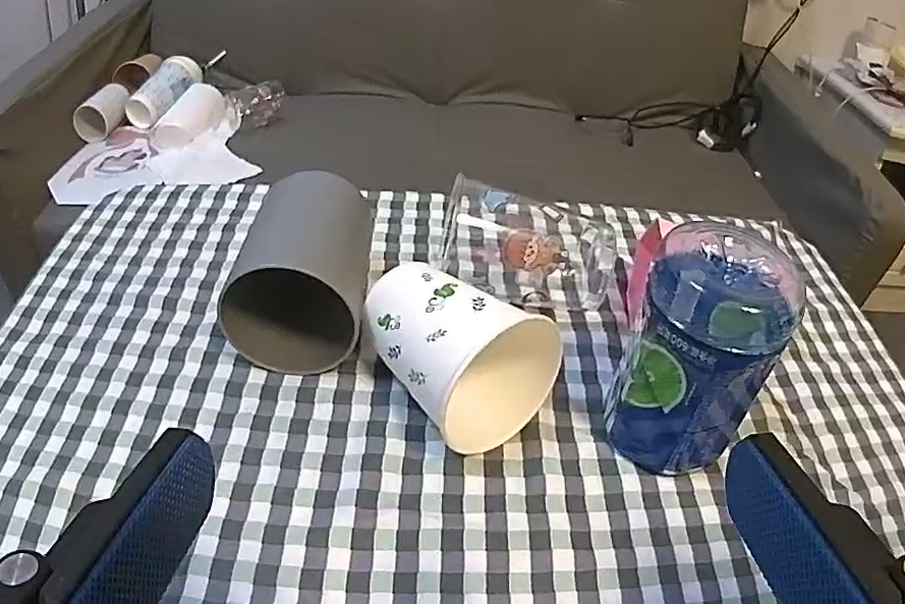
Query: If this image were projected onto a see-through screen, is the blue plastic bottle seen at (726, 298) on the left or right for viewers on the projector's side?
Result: right
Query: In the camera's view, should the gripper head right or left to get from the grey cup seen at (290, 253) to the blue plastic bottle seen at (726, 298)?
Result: right
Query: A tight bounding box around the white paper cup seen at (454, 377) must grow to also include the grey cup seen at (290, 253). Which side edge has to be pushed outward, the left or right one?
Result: left
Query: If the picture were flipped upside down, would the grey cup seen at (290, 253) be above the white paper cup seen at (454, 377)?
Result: no
